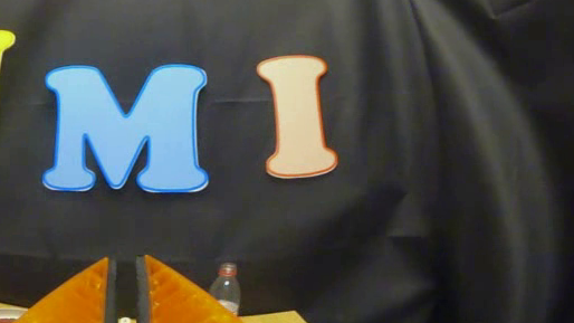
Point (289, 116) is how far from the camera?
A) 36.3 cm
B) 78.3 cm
B
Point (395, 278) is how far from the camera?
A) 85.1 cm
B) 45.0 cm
A
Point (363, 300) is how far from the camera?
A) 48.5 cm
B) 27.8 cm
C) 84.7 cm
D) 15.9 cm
C
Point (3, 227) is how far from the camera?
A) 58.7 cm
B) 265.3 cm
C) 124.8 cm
A
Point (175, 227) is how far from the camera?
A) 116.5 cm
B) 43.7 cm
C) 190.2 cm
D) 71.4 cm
D
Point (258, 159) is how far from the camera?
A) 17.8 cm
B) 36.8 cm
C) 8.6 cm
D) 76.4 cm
D
